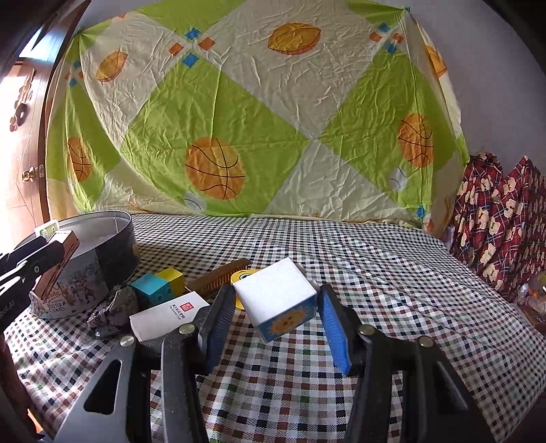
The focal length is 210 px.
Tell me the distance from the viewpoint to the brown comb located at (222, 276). 9.5in
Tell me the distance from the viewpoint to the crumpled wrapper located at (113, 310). 5.6in
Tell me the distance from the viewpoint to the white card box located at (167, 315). 6.3in
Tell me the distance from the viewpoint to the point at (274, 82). 16.0in
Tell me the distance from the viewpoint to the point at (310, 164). 19.0in
